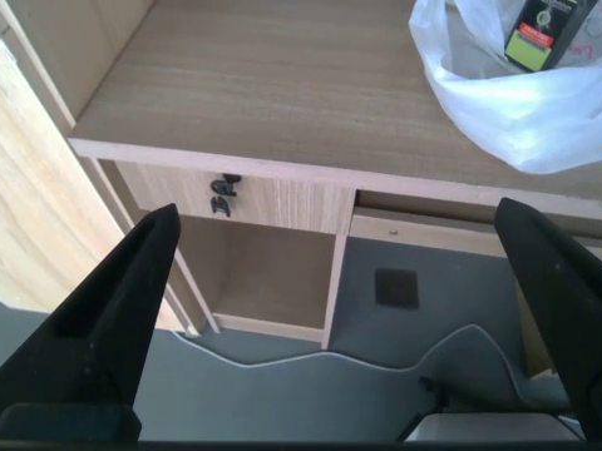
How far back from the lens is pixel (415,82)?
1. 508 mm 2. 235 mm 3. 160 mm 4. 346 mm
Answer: 1
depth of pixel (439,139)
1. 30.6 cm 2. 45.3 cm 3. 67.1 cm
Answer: 2
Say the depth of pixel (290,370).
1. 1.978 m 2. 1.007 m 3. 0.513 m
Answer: 2
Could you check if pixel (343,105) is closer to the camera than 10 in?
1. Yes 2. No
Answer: 2
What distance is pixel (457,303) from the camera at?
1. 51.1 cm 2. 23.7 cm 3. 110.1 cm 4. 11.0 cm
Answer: 3
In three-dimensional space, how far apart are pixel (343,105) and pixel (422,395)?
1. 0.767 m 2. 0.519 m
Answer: 1
